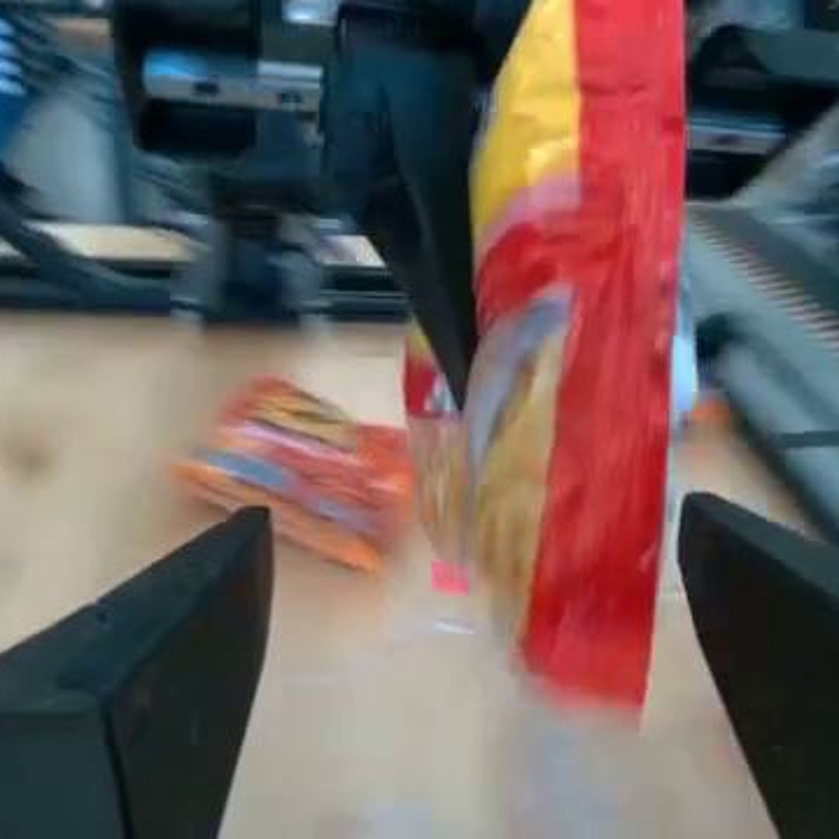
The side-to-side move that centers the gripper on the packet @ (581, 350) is 1.6 cm right.
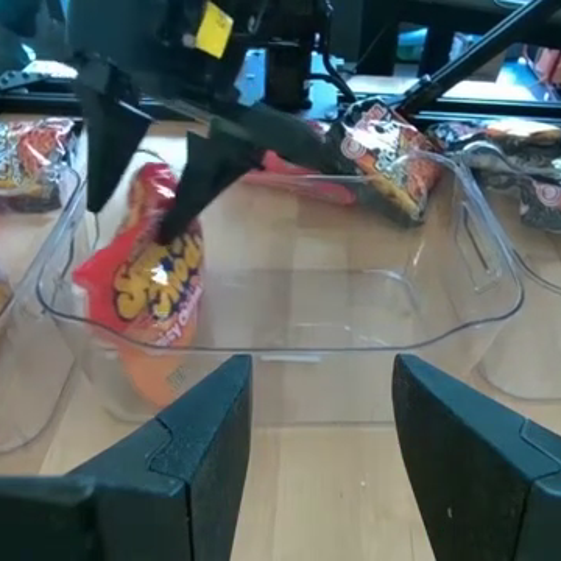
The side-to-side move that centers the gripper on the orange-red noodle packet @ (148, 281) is 8.4 cm left.
